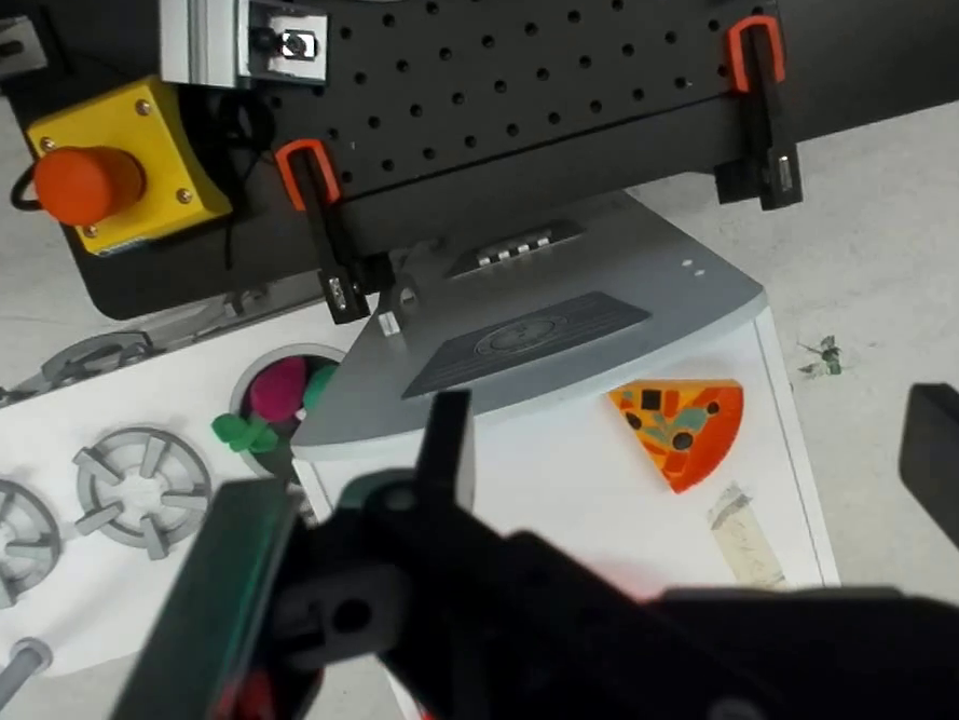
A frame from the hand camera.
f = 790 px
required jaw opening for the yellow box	80mm.
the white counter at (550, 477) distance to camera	419mm.
